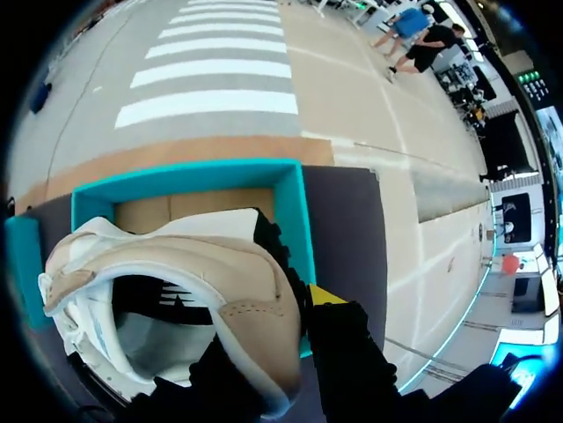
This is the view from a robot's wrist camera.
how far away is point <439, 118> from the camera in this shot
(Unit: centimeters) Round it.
Close to 252 centimeters.
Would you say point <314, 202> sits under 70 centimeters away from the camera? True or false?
True.
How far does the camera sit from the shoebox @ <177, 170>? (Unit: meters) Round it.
Looks like 0.19 meters.
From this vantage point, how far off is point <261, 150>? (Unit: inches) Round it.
Looks like 44 inches.
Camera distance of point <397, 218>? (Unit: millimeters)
The depth is 1593 millimeters.
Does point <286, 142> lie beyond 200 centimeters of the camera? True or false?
False.
